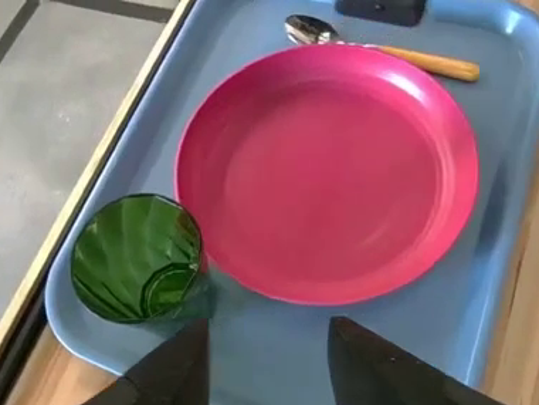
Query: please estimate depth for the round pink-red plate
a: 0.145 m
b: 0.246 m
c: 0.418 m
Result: c
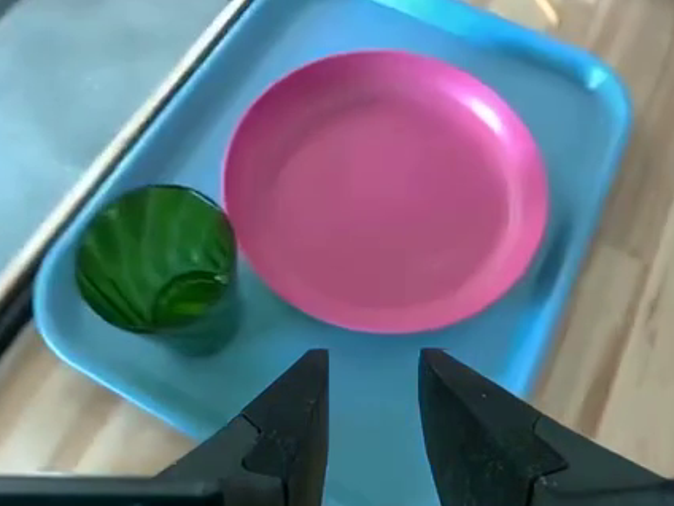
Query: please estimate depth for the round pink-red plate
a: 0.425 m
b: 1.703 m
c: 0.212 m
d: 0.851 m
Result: a
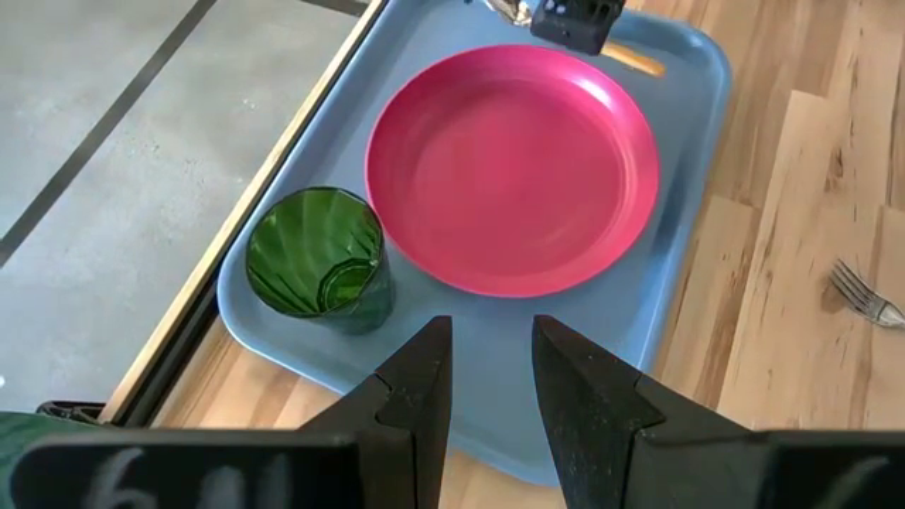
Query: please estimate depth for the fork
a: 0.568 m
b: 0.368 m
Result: b
